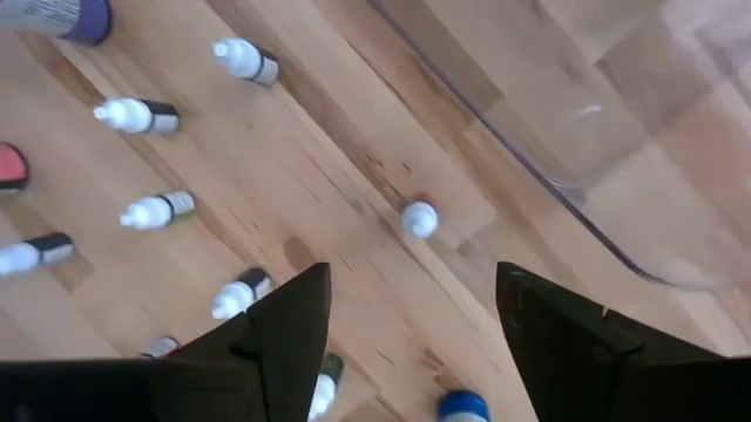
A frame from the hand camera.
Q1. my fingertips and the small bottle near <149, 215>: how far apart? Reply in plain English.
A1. The distance from the fingertips to the small bottle near <149, 215> is 16.7 centimeters.

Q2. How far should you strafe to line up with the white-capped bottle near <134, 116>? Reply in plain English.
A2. Centering the tool tip on the white-capped bottle near <134, 116> calls for a sideways translation of 14.1 centimeters to the left.

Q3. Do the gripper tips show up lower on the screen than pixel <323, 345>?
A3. No.

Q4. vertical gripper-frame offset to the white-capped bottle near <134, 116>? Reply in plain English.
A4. The end-effector-frame vertical offset from the gripper line to the white-capped bottle near <134, 116> comes out to 3.3 centimeters up.

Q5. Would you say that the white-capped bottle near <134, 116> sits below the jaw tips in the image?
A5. No.

